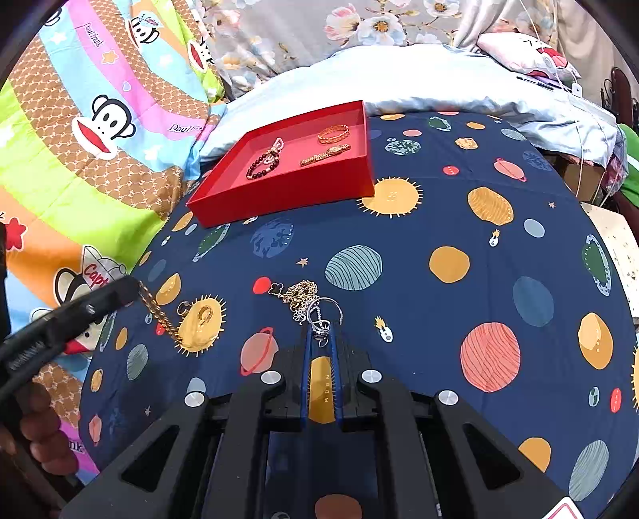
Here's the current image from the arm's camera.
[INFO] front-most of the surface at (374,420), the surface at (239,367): The surface at (374,420)
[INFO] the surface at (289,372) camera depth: 8.4 centimetres
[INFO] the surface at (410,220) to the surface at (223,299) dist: 19.7 centimetres
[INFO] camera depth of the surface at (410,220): 21.9 centimetres
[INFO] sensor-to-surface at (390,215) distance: 23.0 centimetres
